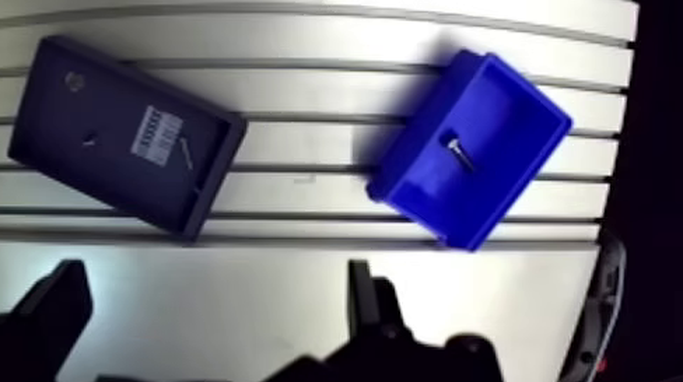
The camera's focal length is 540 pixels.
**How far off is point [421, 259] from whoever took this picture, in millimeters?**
That's 541 millimeters.

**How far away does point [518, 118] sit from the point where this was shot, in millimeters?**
Estimated at 501 millimeters.

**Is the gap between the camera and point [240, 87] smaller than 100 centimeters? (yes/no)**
Yes

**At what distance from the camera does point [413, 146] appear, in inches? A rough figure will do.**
18 inches.

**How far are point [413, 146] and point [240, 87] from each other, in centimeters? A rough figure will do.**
They're about 16 centimeters apart.

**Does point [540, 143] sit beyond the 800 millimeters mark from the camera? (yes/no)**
No

